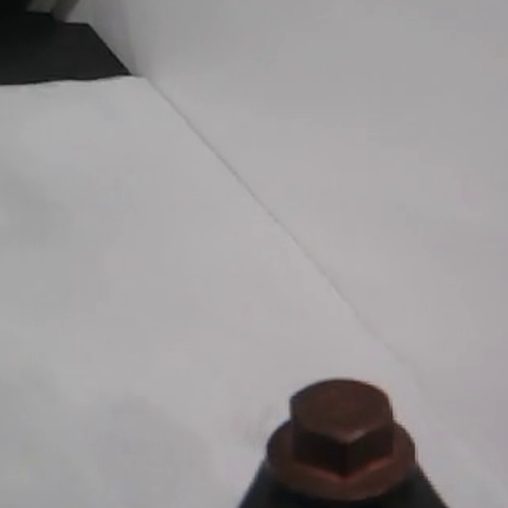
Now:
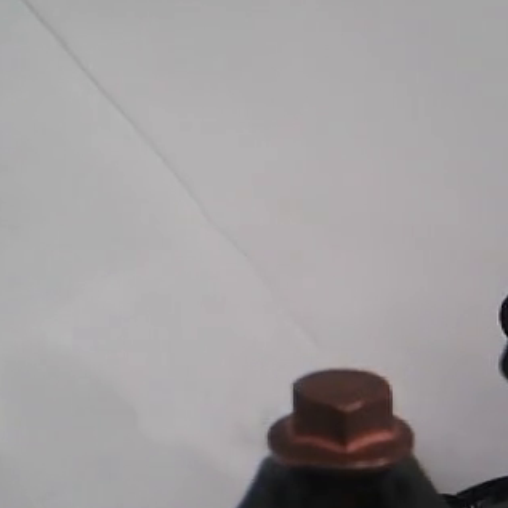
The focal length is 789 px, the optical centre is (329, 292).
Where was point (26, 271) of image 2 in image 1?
[203, 400]
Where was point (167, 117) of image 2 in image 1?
[314, 232]
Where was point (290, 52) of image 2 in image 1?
[434, 171]
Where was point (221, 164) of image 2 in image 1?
[365, 274]
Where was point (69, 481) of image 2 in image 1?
out of view
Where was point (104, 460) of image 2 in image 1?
out of view
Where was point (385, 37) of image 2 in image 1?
out of view
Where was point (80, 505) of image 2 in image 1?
out of view
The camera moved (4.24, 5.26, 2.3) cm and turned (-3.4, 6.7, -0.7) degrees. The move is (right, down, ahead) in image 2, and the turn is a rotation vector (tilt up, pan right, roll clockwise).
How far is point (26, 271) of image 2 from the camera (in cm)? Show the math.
In image 1: (203, 400)
Lens distortion: small
Without the rotation = (203, 400) rotated by (3.4, -6.7, 0.7) degrees = (106, 353)
Disparity in y = 353 - 271 = 82 px
Pixels from centre = 353 - 292 = 61 px
Depth = (focal length · move down - pixels from centre · move ahead) / disparity = (789 · 5.26 - 61 · 2.3) / 82 = (4150.14 - 140.3) / 82 = 4009.84 / 82 = 48.9 cm
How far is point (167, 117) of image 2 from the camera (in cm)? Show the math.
In image 1: (314, 232)
Lens distortion: small
Without the rotation = (314, 232) rotated by (3.4, -6.7, 0.7) degrees = (222, 183)
Disparity in y = 183 - 117 = 66 px
Pixels from centre = 183 - 292 = -109 px
Depth = (focal length · move down - pixels from centre · move ahead) / disparity = (789 · 5.26 - (-109) · 2.3) / 66 = (4150.14 - (-250.7)) / 66 = 4400.84 / 66 = 66.7 cm
